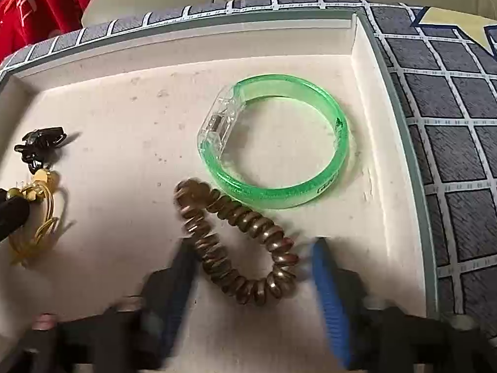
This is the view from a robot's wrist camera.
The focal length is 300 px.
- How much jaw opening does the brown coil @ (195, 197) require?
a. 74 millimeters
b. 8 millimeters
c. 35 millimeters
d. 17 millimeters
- c.
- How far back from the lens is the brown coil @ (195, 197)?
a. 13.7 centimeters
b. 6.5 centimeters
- a.
